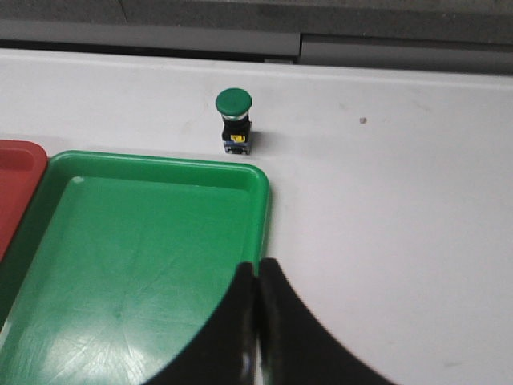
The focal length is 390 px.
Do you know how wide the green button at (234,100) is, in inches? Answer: ~1.4 inches
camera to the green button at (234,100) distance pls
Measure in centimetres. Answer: ~40.9 centimetres
